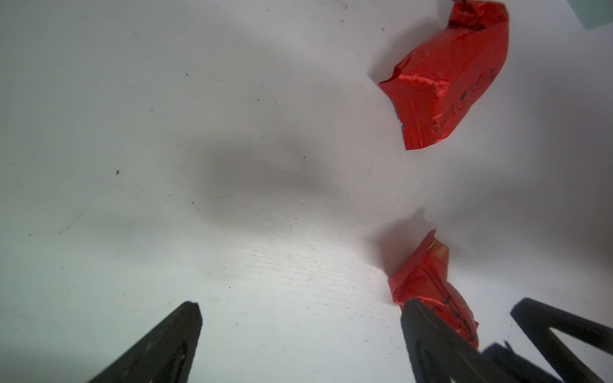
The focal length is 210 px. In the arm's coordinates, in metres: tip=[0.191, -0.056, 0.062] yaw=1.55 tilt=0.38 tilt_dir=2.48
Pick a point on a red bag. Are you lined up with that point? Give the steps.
Red bag: pixel (445, 73)
Where the gripper would land: (286, 254)
Offset right in the image ≈ 0.087 m
Offset up in the image ≈ 0.104 m
Image right, in the arm's axes = (cos(yaw), sin(yaw)) = (cos(1.55), sin(1.55)) = (0.021, 1.000)
Image up, in the arm's axes = (-sin(yaw), cos(yaw)) = (-1.000, 0.021)
Move = offset right × image right + offset up × image up = 0.087 × (0.021, 1.000) + 0.104 × (-1.000, 0.021) = (-0.102, 0.089) m
Goal = tip + move = (0.191, -0.056) + (-0.102, 0.089) = (0.089, 0.033) m
Distance to move = √((-0.102)² + 0.089²) = 0.135 m
Lined up (within 0.02 m)? 0.135 ≥ 0.02, so no
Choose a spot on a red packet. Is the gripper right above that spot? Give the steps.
Red packet: pixel (420, 282)
Where the gripper would land: (286, 254)
Offset right in the image ≈ 0.081 m
Offset up in the image ≈ -0.013 m
Image right, in the arm's axes = (cos(yaw), sin(yaw)) = (cos(1.55), sin(1.55)) = (0.021, 1.000)
Image up, in the arm's axes = (-sin(yaw), cos(yaw)) = (-1.000, 0.021)
Move = offset right × image right + offset up × image up = 0.081 × (0.021, 1.000) + (-0.013) × (-1.000, 0.021) = (0.015, 0.081) m
Goal = tip + move = (0.191, -0.056) + (0.015, 0.081) = (0.206, 0.025) m
Distance to move = √(0.015² + 0.081²) = 0.082 m
Lined up (within 0.02 m)? 0.082 ≥ 0.02, so no
